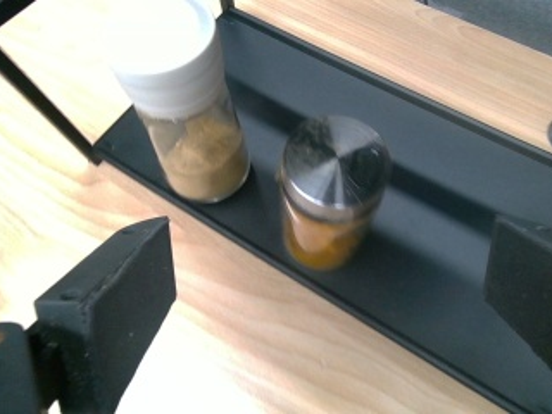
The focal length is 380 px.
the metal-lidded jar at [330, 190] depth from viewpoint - 18.6 centimeters
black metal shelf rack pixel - [445, 285]
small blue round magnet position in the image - not visible
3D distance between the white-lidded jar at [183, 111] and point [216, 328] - 15.7 centimeters
